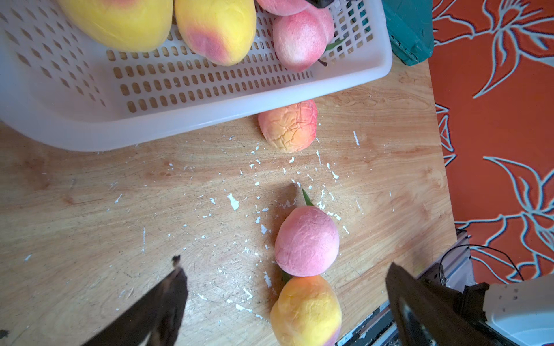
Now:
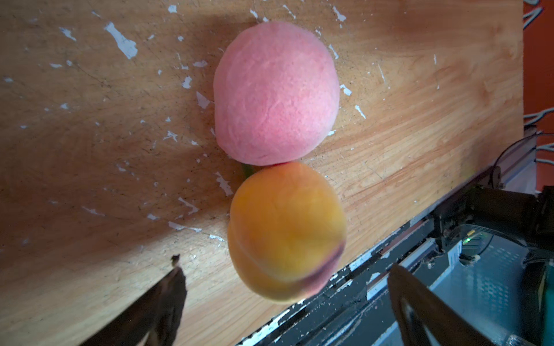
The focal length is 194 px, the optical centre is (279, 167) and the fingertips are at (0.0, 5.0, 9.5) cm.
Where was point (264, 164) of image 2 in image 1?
[300, 276]
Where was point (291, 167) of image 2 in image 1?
[314, 279]
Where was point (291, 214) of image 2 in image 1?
[316, 308]
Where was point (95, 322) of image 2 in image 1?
out of view
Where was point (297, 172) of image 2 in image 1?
[318, 282]
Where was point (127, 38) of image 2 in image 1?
[235, 200]
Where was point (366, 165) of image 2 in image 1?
[349, 265]
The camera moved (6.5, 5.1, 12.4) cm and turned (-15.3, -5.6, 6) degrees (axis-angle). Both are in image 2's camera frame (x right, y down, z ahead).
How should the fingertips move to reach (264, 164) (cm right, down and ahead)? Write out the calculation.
Same point in image 1: (300, 276)
Lens distortion: small
Corrected for the turn = (300, 276) rotated by (15.3, 5.6, -6) degrees = (324, 213)
Parallax in x = 324 − 264 = 60 px
Pixels from centre = 324 − 279 = 45 px
Depth = (focal length × move right − pixels from centre × move ahead) ÷ parallax = (194 × 6.5 − 45 × 12.4) ÷ 60 = (1261 − 558) ÷ 60 = 703 ÷ 60 = 11.7 cm
Right of the camera = (x − centre x) × depth ÷ focal length = (264 − 279) × 11.7 ÷ 194 = -0.9 cm
Down from the camera = (y − centre y) × depth ÷ focal length = (164 − 167) × 11.7 ÷ 194 = -0.2 cm
Offset = (right, down, depth) − fingertips = (-0.9, -0.2, 11.7) − (0.0, 5.0, 9.5) = (-0.9, -5.2, 2.2) cm
Between the fingers? no
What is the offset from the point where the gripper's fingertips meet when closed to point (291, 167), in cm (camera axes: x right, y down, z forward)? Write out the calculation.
Same point in image 1: (314, 279)
Lens distortion: small, but non-square pixels can throw off triangulation
Estimated depth ≈ 11.6 cm
Right of the camera = (x − centre x) × depth ÷ focal length = (291 − 279) × 11.6 ÷ 194 = 0.7 cm
Down from the camera = (y − centre y) × depth ÷ focal length = (167 − 167) × 11.6 ÷ 194 = 0.0 cm
Offset = (right, down, depth) − fingertips = (0.7, 0.0, 11.6) − (0.0, 5.0, 9.5) = (0.7, -5.0, 2.1) cm
Between the fingers? no
